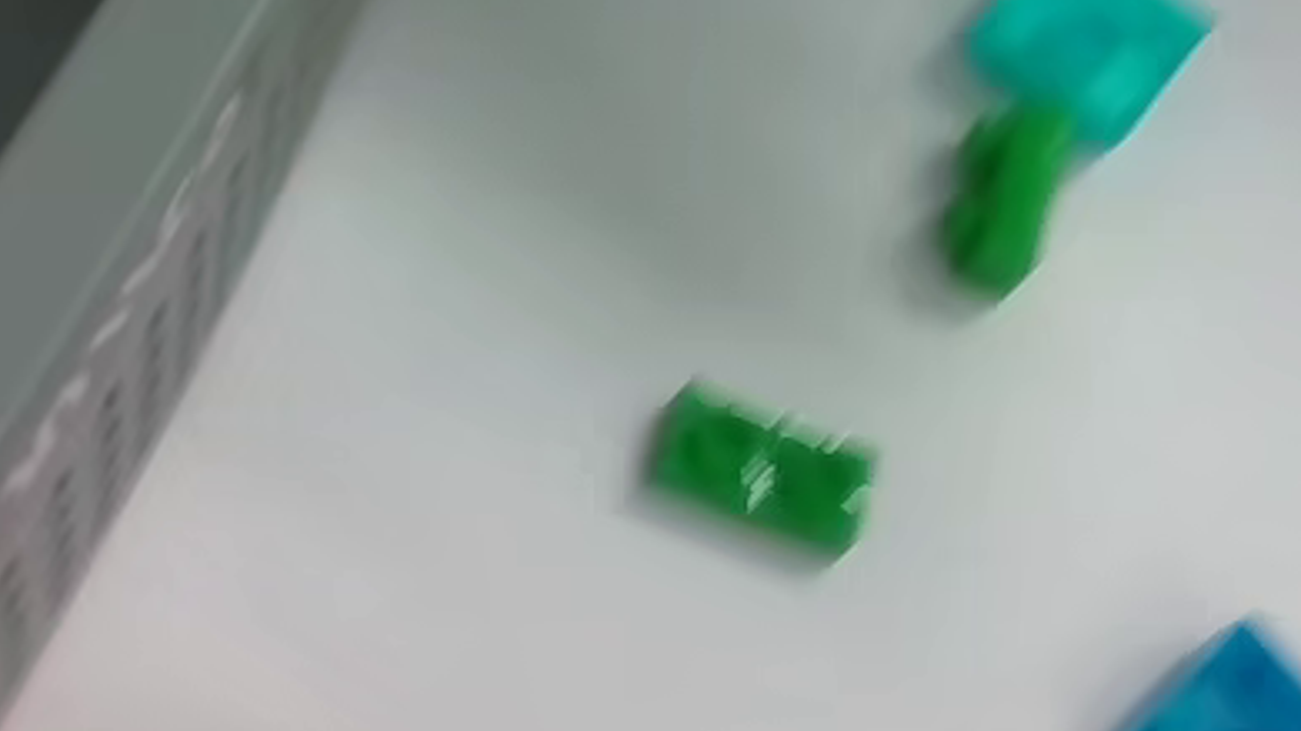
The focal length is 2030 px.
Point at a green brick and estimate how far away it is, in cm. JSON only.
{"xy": [792, 482], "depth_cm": 29.9}
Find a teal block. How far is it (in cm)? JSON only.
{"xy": [1085, 31], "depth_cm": 34.9}
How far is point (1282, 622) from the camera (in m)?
0.32
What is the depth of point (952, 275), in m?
0.33
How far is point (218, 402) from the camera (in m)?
0.29
